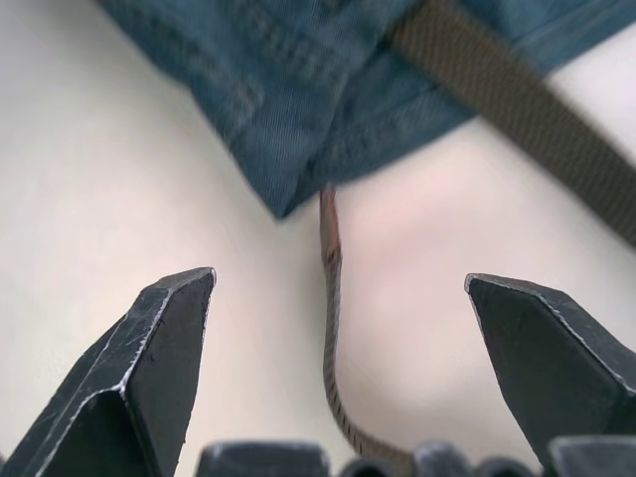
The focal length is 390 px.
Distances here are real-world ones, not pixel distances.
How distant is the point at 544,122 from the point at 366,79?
87mm

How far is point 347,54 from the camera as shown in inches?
6.16

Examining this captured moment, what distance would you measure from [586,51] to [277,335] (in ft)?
0.669

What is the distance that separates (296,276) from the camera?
0.176 metres

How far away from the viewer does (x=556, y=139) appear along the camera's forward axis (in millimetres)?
184

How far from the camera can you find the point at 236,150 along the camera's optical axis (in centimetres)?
15.9

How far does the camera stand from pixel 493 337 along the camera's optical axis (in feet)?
0.307

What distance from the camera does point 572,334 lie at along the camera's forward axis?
0.219 feet

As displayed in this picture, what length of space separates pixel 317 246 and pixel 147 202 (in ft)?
0.254

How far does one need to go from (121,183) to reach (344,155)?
99 mm

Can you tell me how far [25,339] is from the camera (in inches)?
6.51

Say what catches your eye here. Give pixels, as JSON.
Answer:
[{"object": "strap", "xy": [330, 298]}]

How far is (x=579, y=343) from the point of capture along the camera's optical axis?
0.065 m

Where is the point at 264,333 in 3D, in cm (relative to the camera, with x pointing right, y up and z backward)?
(-2.4, -4.3, -17.3)

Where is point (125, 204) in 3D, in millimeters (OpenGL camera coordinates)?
(-84, 14, -171)
